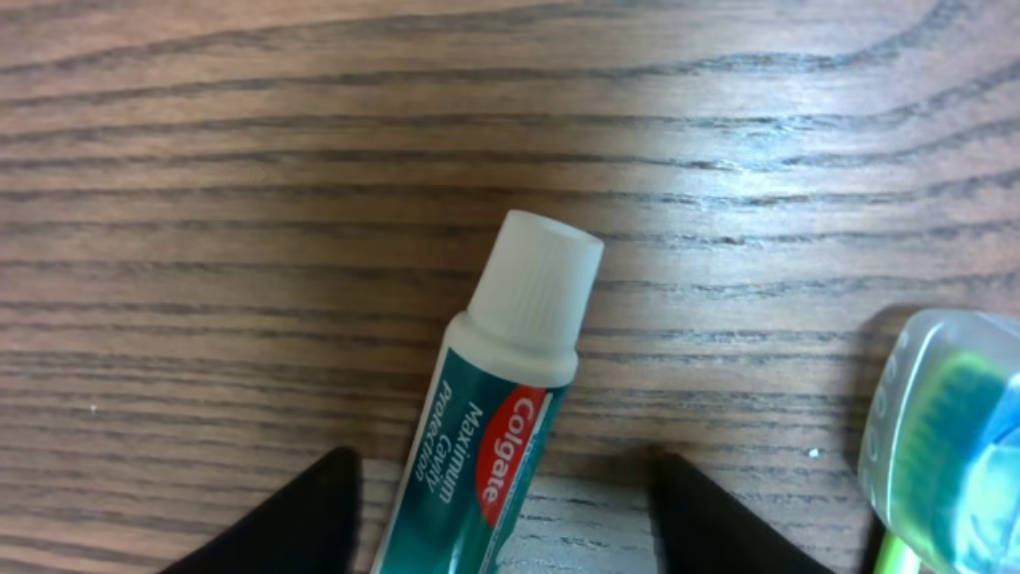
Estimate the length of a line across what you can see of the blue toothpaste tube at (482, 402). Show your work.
Real size ≈ 2.1 cm
Edges: (430, 386), (550, 424)
Size in pixels = sqrt((550 - 430)^2 + (424 - 386)^2) = 126 px
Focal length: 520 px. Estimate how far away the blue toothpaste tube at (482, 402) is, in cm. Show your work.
Depth = focal length * real size / size in pixels = 520 * 2.1 / 126 = 8.7 cm
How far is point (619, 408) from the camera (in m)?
0.10
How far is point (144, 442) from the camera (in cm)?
11.7
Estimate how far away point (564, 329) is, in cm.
8.3
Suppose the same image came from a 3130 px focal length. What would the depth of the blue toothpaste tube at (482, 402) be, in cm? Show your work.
Depth = focal length * real size / size in pixels = 3130 * 2.1 / 126 = 52.2 cm
